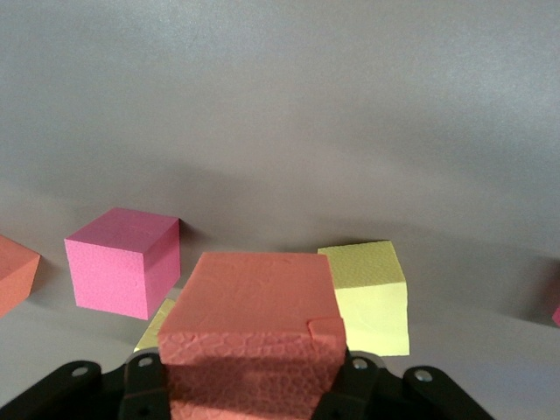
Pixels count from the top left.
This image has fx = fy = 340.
the red block at (251, 337) or the orange block at (18, 260) farther away = The orange block
true width of the deep pink block at (123, 255) = 3 inches
distance the red block at (251, 337) to the deep pink block at (123, 255) = 7 inches
viewer distance to the deep pink block at (123, 255) = 9 inches
